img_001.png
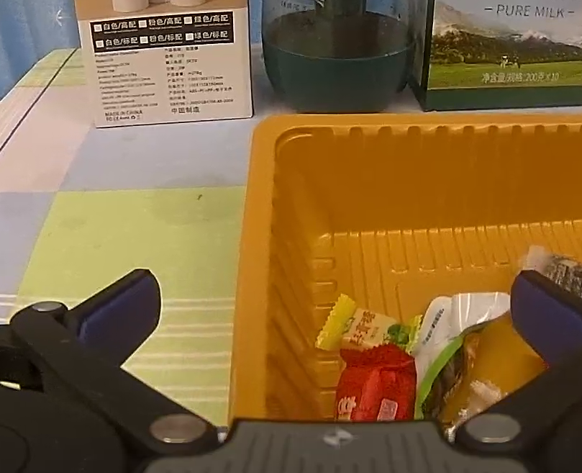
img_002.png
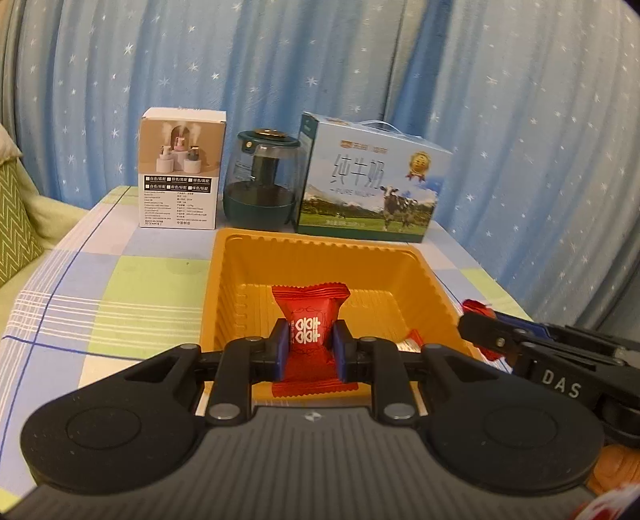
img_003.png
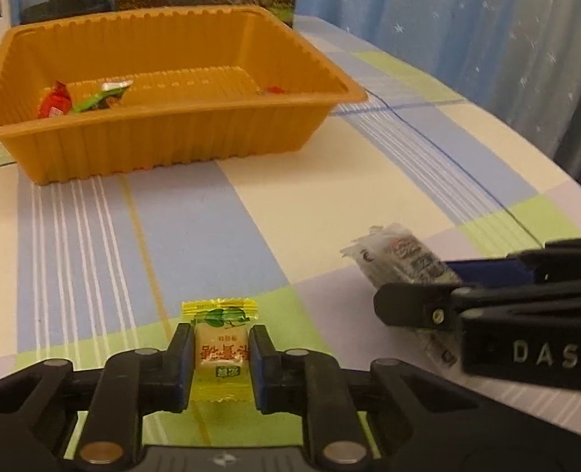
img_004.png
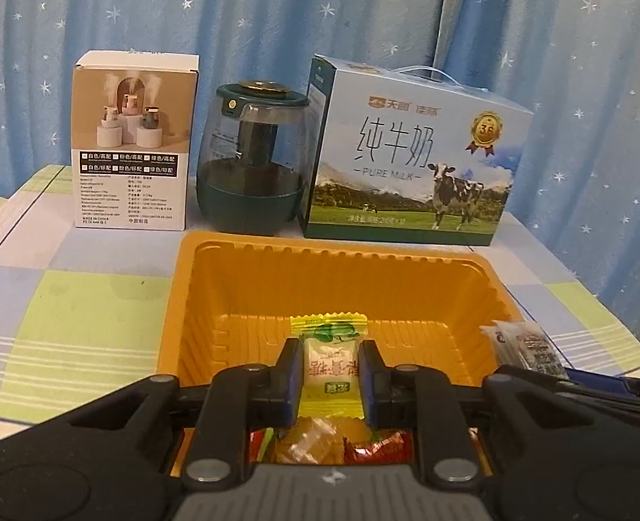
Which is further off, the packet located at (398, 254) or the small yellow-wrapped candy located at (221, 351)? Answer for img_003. The packet
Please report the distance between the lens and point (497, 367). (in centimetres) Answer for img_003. Approx. 11.3 cm
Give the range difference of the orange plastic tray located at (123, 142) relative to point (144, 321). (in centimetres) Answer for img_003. Approx. 5.5 cm
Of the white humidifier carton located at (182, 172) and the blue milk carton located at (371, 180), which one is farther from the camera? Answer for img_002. The blue milk carton
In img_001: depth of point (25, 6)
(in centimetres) Approx. 80.9 cm
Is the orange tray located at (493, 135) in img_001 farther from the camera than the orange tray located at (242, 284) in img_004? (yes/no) No
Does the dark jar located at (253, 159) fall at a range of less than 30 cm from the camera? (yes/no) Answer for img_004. No
